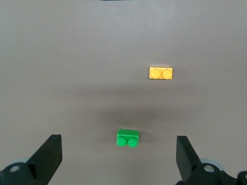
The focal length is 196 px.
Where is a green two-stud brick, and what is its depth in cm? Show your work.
Pixel: (128, 138)
Edge pixels: (116, 137), (138, 139)
Size in the image = √((138 − 116)² + (139 − 137)²) = 22 px
Real size ≈ 6.4 cm
Distance = focal length × real size / size in the image = 196 × 6.4 / 22 = 57.0 cm
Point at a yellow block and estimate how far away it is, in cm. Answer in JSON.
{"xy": [160, 73], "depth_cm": 53.5}
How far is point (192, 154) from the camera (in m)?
0.120
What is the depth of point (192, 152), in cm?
12.3
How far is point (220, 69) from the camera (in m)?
0.570
